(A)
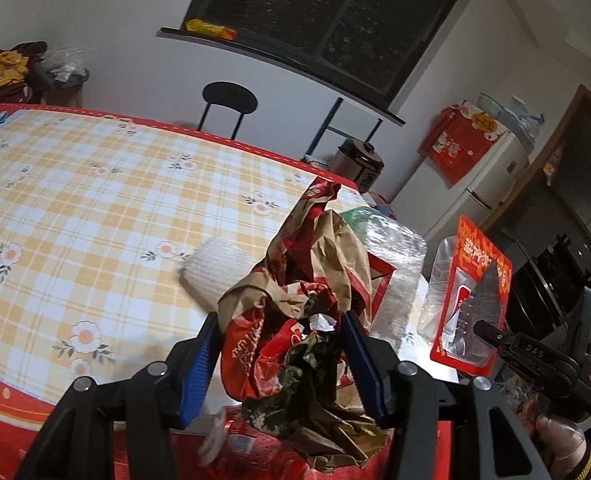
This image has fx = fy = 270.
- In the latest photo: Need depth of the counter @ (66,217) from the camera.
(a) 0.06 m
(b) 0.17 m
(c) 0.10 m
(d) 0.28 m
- d
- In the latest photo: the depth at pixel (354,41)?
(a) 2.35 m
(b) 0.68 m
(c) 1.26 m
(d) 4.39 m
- c
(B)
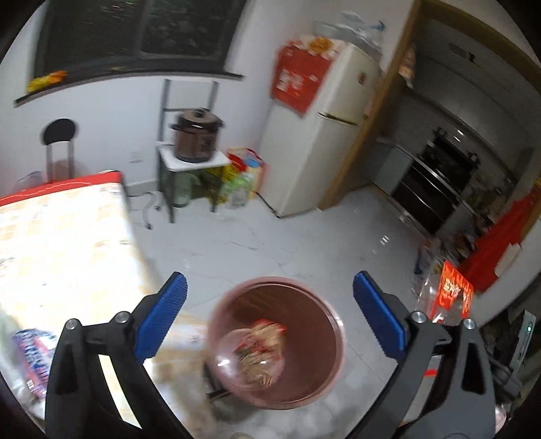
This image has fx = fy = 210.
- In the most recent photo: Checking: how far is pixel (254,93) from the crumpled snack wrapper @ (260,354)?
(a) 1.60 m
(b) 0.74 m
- a
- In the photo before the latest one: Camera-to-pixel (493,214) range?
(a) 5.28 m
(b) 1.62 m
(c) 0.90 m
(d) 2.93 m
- b
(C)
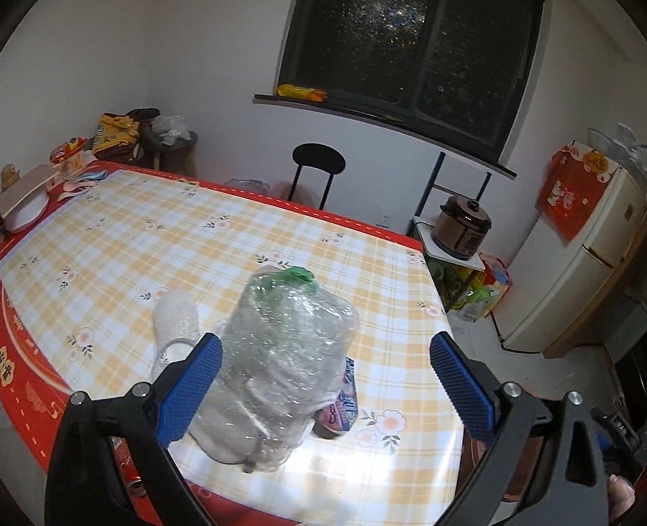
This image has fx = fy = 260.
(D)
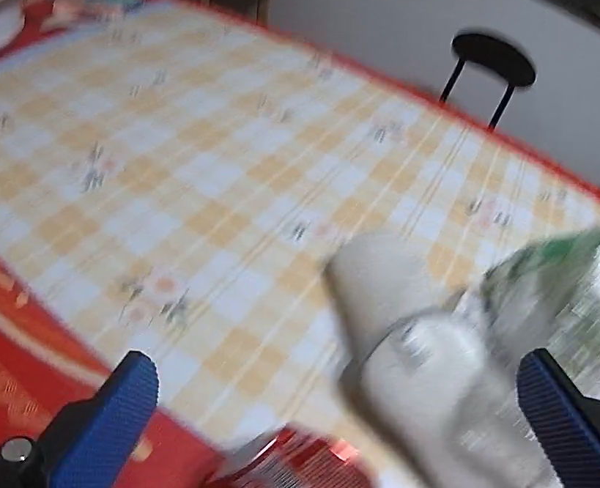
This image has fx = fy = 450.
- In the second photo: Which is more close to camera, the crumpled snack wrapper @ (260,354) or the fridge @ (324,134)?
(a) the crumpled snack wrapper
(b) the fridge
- a
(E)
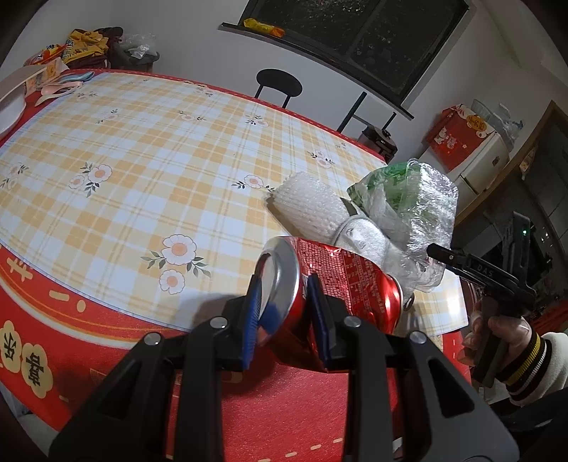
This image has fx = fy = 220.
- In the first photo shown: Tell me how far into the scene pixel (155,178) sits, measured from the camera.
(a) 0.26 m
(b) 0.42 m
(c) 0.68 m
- b
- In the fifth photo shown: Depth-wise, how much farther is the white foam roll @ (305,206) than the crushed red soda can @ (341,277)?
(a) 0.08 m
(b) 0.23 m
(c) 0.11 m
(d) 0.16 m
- d
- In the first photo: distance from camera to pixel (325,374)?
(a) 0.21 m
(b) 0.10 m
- b
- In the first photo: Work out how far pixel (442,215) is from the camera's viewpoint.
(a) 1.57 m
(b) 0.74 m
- a
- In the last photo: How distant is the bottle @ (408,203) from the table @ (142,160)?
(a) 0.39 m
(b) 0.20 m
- a
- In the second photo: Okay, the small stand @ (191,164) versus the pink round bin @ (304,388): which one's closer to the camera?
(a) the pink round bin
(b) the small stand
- a
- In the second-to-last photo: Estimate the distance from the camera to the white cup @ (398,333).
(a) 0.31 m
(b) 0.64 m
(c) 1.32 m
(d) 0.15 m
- a
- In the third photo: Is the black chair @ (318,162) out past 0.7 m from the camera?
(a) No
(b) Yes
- b
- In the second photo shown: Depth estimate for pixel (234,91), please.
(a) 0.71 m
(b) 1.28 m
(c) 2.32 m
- b
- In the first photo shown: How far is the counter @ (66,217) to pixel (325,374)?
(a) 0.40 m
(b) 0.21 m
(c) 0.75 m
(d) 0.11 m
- a
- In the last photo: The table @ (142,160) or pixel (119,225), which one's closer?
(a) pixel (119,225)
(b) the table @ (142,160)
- a
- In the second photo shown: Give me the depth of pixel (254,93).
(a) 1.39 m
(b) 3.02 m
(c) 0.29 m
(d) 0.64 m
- a
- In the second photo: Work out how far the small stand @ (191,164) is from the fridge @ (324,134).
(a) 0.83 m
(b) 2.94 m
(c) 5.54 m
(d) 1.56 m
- a
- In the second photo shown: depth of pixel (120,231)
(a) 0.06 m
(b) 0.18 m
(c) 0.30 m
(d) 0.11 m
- c
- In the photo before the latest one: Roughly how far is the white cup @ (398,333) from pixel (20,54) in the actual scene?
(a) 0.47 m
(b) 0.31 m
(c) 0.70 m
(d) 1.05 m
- c
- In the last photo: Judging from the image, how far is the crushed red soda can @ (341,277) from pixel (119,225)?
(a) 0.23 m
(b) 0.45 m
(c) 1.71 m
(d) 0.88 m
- a
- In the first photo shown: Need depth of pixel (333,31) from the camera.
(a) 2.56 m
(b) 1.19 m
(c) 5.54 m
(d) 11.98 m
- b
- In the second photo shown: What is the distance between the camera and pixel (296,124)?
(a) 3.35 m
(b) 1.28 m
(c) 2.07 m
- b
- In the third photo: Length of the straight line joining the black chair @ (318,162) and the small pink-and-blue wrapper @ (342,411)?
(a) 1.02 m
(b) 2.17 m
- a
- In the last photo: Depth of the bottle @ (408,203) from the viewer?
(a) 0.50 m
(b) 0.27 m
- b
